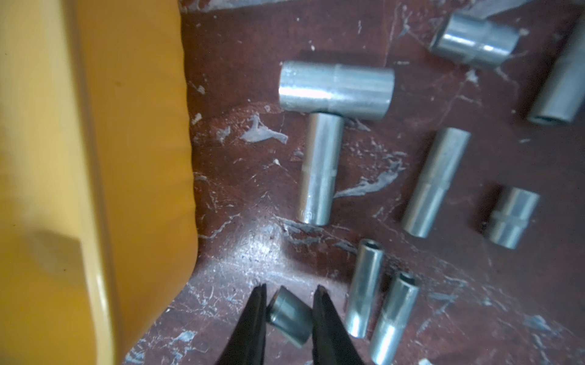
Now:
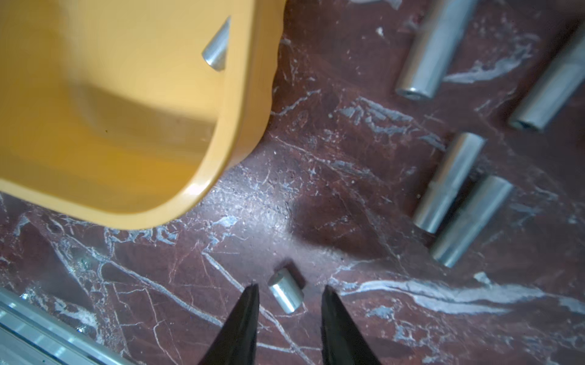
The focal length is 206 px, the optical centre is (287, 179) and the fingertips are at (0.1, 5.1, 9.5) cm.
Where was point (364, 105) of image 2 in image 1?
[279, 222]
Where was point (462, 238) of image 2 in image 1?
[389, 339]
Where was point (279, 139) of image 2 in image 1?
[215, 258]
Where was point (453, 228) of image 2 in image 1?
[380, 330]
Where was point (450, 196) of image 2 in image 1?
[368, 303]
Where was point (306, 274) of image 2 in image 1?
out of view
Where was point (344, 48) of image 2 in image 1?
[251, 178]
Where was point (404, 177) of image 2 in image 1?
[330, 280]
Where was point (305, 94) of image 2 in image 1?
[228, 218]
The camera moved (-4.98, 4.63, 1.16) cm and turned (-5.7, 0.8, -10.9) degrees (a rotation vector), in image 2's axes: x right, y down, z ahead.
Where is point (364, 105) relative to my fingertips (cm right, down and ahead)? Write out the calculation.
Same point in image 1: (279, 222)
Lens distortion: small
With the camera's turn undone = (279, 222) rotated by (5.7, -0.8, 10.9) degrees = (270, 199)
Disparity in x = 270 - 364 = -94 px
Pixels from centre = 270 - 287 = -17 px
Depth = (focal length · move right - pixels from centre · move ahead) / disparity = (206 · (-4.98) - (-17) · 1.16) / (-94) = (-1025.88 - (-19.72)) / (-94) = -1006.16 / (-94) = 10.7 cm
Right of the camera ≈ 4.0 cm
Down from the camera ≈ -3.6 cm
Offset = (right, down, depth) - fingertips = (4.0, -3.6, 10.7) - (0.1, 5.1, 9.5) = (3.9, -8.7, 1.2) cm
Between the fingers? no
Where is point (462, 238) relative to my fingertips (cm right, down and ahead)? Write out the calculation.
Same point in image 1: (389, 339)
Lens distortion: small
With the camera's turn undone = (389, 339) rotated by (5.7, -0.8, 10.9) degrees = (351, 322)
Disparity in x = 351 - 462 = -111 px
Pixels from centre = 351 - 287 = 64 px
Depth = (focal length · move right - pixels from centre · move ahead) / disparity = (206 · (-4.98) - 64 · 1.16) / (-111) = (-1025.88 - 74.24) / (-111) = -1100.12 / (-111) = 9.9 cm
Right of the camera = (x - centre x) · depth / focal length = (462 - 287) · 9.9 / 206 = 8.4 cm
Down from the camera = (y - centre y) · depth / focal length = (238 - 179) · 9.9 / 206 = 2.8 cm
Offset = (right, down, depth) - fingertips = (8.4, 2.8, 9.9) - (0.1, 5.1, 9.5) = (8.3, -2.3, 0.4) cm
Between the fingers? no
